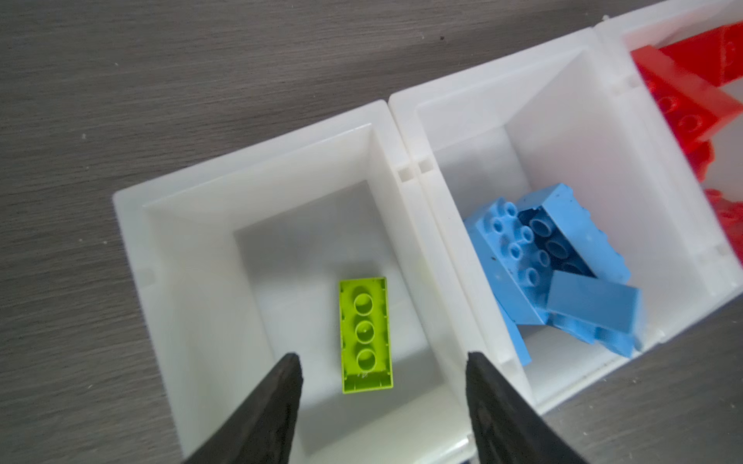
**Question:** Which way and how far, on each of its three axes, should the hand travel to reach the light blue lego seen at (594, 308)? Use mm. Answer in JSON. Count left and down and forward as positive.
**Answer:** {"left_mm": -99, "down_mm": 0, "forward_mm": 27}

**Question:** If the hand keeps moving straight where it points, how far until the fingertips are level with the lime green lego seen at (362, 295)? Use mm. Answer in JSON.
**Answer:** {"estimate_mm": 69}

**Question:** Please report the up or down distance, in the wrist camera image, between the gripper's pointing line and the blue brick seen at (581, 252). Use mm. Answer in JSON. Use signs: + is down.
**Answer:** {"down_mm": -9}

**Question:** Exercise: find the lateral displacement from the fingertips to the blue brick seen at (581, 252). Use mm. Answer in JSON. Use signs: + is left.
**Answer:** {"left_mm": -112}

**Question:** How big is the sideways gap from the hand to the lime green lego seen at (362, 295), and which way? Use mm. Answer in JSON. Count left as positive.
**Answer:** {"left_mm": 10}

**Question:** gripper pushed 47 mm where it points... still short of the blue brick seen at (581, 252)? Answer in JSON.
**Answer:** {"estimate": true}

